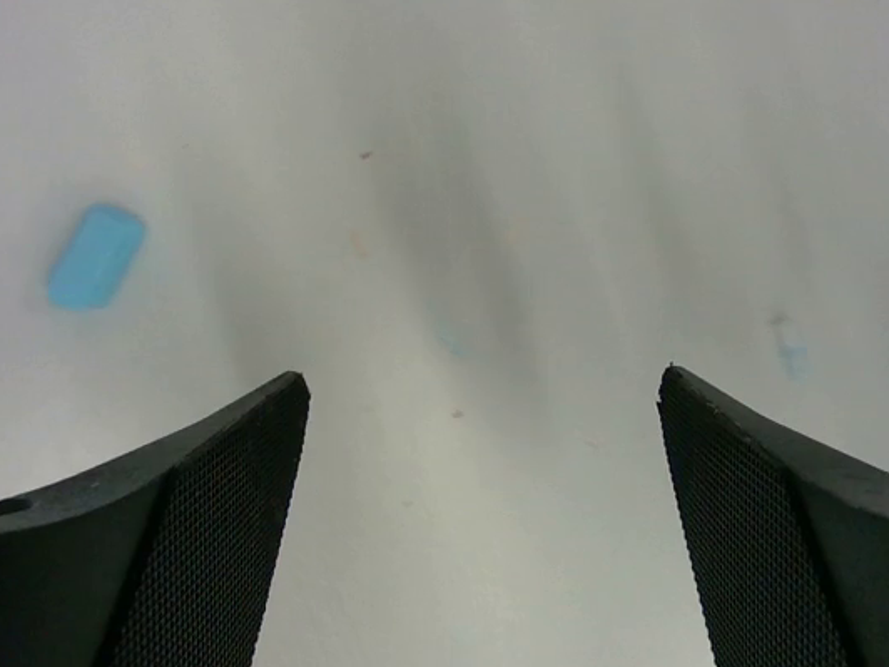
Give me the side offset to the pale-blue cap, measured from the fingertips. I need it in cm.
left 15.5 cm

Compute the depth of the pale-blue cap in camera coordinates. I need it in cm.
26.2 cm

